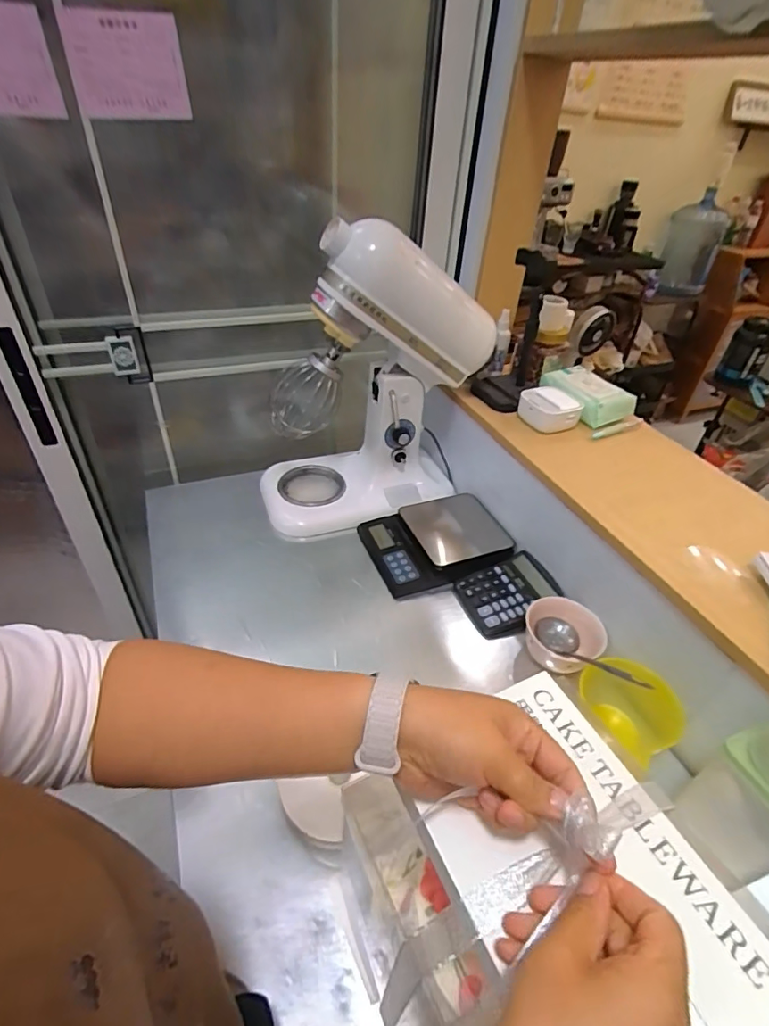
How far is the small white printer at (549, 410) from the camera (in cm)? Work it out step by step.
Edges: (517, 410), (581, 410)
Physical size ≈ 11.6 cm
Apparent size = 581 - 517 = 64 px
Focal length ≈ 500 px
Distance from the camera = focal length · physical size / apparent size = 500 · 11.6 / 64 = 90.6 cm
